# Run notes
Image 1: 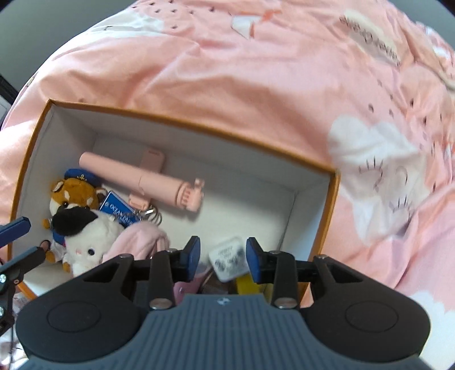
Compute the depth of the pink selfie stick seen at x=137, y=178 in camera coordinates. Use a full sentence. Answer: The pink selfie stick seen at x=137, y=178 appears at a camera distance of 21.9 centimetres.
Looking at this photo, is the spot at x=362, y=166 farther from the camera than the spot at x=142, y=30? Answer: no
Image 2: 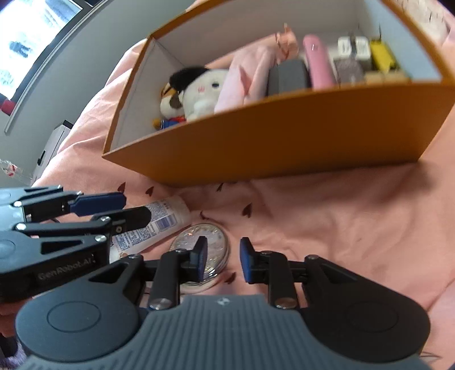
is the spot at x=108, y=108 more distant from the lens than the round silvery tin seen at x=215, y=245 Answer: yes
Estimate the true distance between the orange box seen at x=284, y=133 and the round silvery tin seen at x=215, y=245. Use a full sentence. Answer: Measured point to point, the orange box seen at x=284, y=133 and the round silvery tin seen at x=215, y=245 are 12.8 centimetres apart.
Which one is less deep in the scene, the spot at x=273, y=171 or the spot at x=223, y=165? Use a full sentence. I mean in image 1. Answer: Looking at the spot at x=273, y=171 and the spot at x=223, y=165, the camera sits closer to the spot at x=273, y=171.
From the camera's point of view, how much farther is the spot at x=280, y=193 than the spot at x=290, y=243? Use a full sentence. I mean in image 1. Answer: The difference in camera distance, the spot at x=280, y=193 minus the spot at x=290, y=243, is 3.9 centimetres.
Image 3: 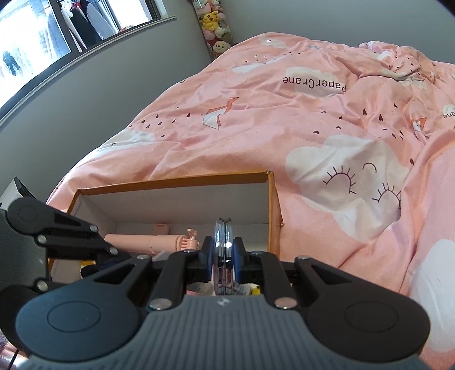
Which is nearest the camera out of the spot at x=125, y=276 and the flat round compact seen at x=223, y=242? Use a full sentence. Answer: Between the spot at x=125, y=276 and the flat round compact seen at x=223, y=242, the one that comes first in depth is the spot at x=125, y=276.
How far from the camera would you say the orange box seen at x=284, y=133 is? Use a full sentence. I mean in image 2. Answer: Looking through the camera, the orange box seen at x=284, y=133 is about 13.5 centimetres away.
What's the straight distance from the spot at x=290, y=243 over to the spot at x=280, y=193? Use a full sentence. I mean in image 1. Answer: A straight line from the spot at x=290, y=243 to the spot at x=280, y=193 would be 6.4 centimetres long.
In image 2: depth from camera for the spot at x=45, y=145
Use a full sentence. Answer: The spot at x=45, y=145 has a depth from the camera of 96.1 centimetres.
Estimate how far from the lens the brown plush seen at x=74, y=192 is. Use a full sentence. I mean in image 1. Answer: The distance between the camera and the brown plush seen at x=74, y=192 comes out to 20.8 centimetres.
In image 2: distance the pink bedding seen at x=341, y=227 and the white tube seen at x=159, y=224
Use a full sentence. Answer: As the crow flies, the pink bedding seen at x=341, y=227 to the white tube seen at x=159, y=224 is 18.3 centimetres.
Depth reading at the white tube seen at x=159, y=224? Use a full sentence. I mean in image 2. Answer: In camera coordinates, the white tube seen at x=159, y=224 has a depth of 22.4 centimetres.
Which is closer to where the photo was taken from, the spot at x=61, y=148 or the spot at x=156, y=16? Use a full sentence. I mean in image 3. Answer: Comparing the spot at x=61, y=148 and the spot at x=156, y=16, the smaller distance from the camera belongs to the spot at x=61, y=148.
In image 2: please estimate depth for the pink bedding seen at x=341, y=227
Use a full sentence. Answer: The depth of the pink bedding seen at x=341, y=227 is 16.1 centimetres.
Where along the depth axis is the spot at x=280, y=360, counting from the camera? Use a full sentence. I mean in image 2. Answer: Judging by eye, the spot at x=280, y=360 is 3.5 centimetres from the camera.
